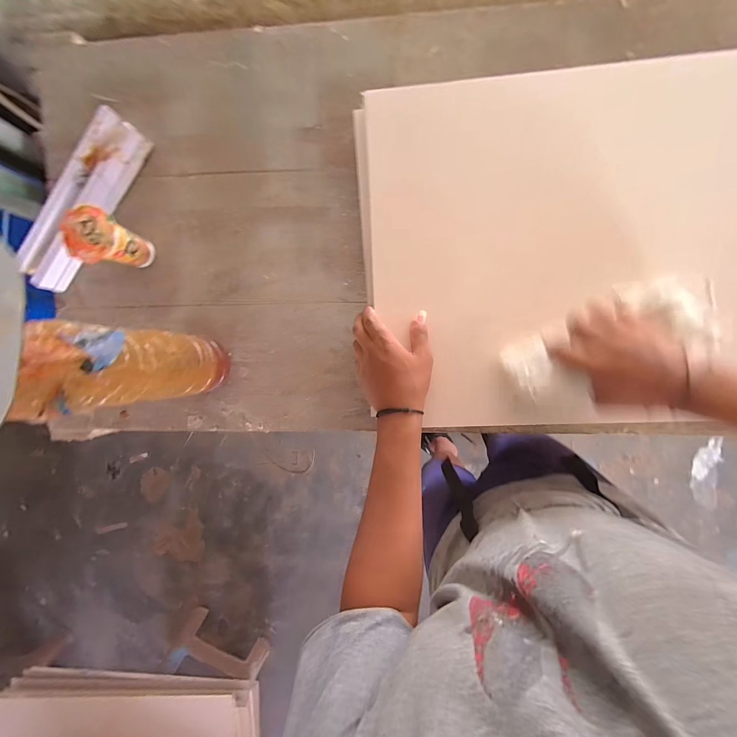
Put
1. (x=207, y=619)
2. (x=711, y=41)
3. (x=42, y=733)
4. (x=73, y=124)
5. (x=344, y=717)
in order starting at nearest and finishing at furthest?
(x=344, y=717) → (x=711, y=41) → (x=73, y=124) → (x=42, y=733) → (x=207, y=619)

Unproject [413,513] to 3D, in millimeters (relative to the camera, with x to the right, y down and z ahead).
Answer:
(47, 155, 346)

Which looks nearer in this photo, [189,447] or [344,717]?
[344,717]

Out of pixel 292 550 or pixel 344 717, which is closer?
pixel 344 717

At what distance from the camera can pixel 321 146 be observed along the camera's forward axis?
1.618ft

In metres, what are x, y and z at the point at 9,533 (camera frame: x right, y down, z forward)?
(-1.787, 0.821, 1.621)

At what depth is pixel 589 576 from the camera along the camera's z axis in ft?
0.747

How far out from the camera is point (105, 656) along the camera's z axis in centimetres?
149.3

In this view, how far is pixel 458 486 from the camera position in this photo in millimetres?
567

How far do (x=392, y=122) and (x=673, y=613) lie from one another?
50.4cm

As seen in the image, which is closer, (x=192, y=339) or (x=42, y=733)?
(x=192, y=339)

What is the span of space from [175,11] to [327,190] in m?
0.649

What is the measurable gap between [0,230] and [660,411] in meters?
1.394

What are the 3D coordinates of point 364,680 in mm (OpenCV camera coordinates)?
(-3, 248, 258)

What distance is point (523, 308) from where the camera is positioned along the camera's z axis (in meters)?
0.407

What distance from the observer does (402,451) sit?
0.358 m

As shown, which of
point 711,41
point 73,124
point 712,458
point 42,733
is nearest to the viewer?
point 711,41

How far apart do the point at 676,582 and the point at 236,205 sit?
2.040 feet

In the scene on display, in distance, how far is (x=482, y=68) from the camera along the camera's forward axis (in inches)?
18.21

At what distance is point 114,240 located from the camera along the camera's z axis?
1.414ft

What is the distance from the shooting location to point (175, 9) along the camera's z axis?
0.706 metres

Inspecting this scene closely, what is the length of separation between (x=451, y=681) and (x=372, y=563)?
0.155m

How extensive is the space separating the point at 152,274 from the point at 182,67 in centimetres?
31.2
